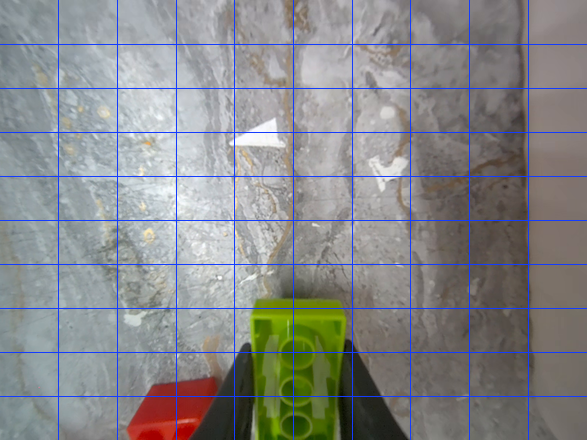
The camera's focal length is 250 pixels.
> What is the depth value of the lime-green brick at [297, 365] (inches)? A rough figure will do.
3 inches.
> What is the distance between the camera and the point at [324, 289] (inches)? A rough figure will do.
4 inches.
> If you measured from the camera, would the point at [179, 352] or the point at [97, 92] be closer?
The point at [97, 92].
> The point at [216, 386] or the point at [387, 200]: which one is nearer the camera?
The point at [387, 200].
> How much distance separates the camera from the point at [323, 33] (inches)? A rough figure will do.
3 inches.
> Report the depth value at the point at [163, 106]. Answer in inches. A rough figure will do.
3 inches.
